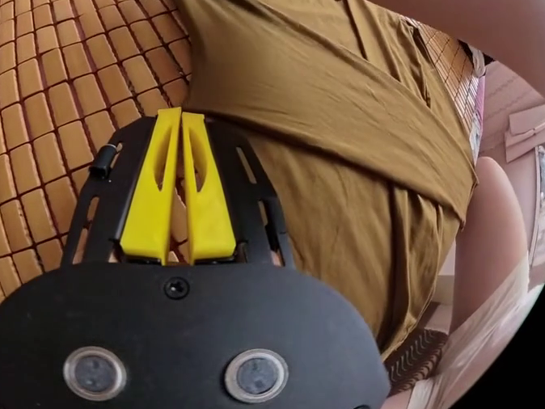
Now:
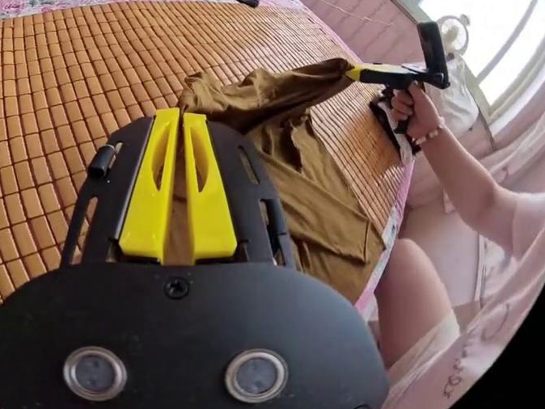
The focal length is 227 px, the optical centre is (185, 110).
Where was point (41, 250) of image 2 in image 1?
[49, 86]
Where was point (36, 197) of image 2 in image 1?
[54, 32]
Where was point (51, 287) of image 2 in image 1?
on the gripper
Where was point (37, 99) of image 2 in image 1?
out of view
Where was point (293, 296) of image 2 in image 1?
on the gripper
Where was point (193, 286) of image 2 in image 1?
on the gripper
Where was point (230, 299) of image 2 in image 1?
on the gripper
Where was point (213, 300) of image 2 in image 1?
on the gripper
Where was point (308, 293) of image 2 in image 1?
on the gripper
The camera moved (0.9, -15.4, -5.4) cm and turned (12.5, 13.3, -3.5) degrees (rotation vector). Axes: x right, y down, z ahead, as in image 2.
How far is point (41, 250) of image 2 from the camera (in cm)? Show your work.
Same point in image 1: (49, 86)
Lens distortion: too large to triangulate
Estimated depth ≈ 20.1 cm
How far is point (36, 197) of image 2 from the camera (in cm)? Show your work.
Same point in image 1: (54, 32)
Lens distortion: too large to triangulate
Estimated depth ≈ 23.3 cm
